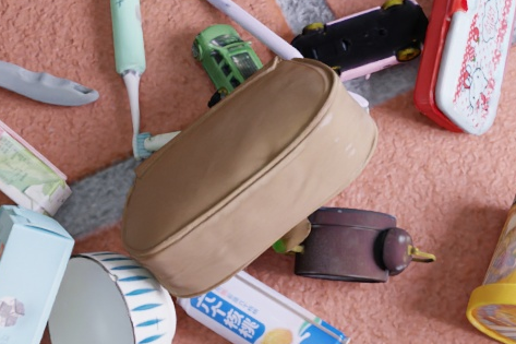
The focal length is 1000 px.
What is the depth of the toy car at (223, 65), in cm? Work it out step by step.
Edge pixels: (206, 27), (241, 84)
Actual size ≈ 5.7 cm
Size in the image = √((241 - 206)² + (84 - 27)²) = 67 px
Depth = focal length × actual size / size in the image = 1000 × 5.7 / 67 = 85.1 cm
